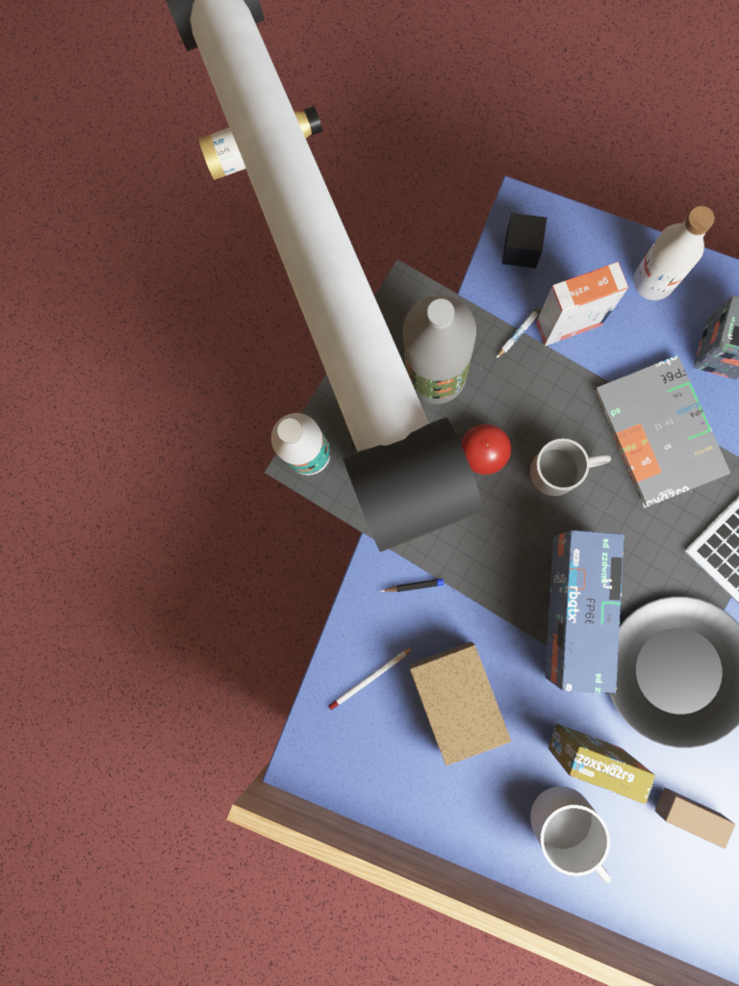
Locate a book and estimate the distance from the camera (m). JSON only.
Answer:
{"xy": [661, 431], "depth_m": 1.321}

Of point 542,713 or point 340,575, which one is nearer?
point 542,713

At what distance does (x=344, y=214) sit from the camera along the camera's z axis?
2.025m

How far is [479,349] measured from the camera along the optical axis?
4.490 ft

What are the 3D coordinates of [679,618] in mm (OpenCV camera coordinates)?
(427, 173, 1307)

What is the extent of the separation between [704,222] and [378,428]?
2.316ft

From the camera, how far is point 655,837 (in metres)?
1.292

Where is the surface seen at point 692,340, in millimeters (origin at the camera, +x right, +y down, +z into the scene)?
(461, -218, 1356)

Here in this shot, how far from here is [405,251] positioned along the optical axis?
2.010 m

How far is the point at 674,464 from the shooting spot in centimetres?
131.6

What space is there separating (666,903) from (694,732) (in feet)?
0.767

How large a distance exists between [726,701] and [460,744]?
0.375m

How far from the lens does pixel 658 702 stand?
1.303 meters

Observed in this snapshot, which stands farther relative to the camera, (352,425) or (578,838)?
(578,838)

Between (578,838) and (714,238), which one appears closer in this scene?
(578,838)

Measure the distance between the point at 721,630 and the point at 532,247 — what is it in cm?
58.5

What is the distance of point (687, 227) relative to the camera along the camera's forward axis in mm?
1151

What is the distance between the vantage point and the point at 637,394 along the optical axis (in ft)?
4.358
